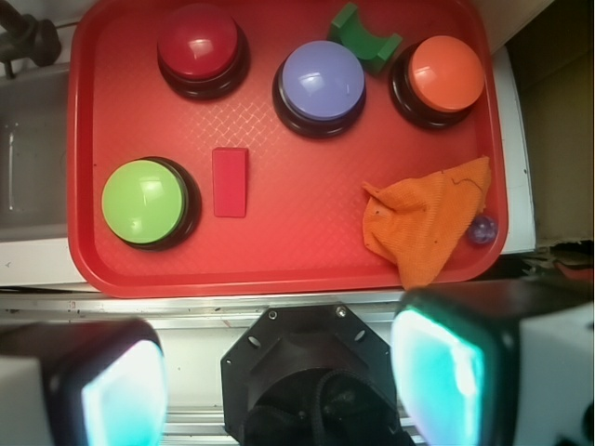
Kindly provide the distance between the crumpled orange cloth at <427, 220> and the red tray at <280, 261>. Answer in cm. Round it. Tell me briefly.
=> roughly 13 cm
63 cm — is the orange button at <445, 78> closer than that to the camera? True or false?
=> True.
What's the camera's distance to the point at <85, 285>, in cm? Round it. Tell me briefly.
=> Depth: 30 cm.
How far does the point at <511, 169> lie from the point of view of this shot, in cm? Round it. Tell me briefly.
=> The depth is 30 cm.
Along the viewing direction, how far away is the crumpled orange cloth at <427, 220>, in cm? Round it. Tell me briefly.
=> Looks like 24 cm.
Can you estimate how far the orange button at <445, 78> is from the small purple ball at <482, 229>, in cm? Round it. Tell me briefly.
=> About 14 cm, straight-line.
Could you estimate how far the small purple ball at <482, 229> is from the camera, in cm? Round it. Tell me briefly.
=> 28 cm.
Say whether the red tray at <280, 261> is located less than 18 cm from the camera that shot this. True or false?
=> False.
